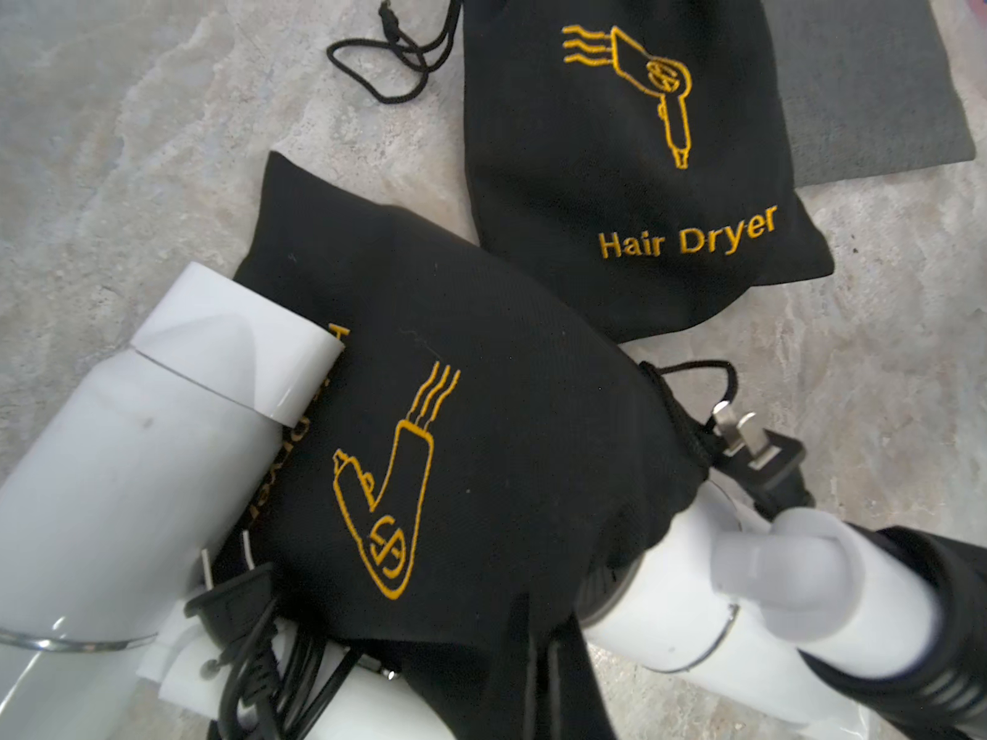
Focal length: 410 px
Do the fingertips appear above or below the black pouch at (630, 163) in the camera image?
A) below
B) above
A

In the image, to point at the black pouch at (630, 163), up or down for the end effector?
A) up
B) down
A

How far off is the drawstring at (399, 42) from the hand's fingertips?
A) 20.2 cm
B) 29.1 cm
B

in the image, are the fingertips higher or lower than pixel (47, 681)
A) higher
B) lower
A

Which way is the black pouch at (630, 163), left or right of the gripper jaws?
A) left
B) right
B

